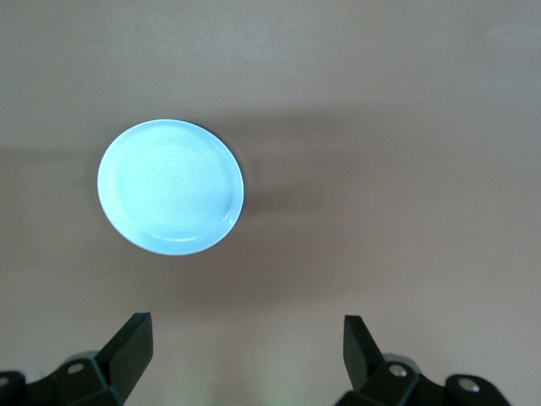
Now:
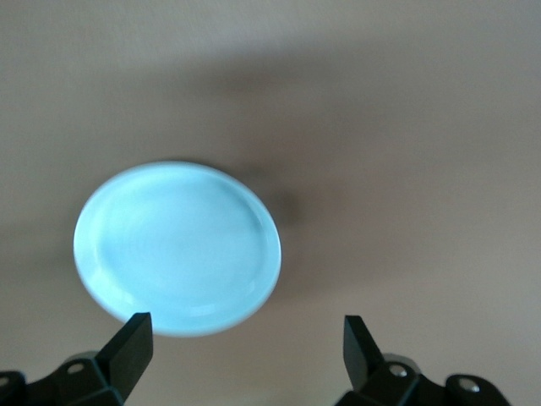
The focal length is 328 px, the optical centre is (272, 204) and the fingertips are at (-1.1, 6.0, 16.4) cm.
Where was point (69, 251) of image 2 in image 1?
[93, 176]
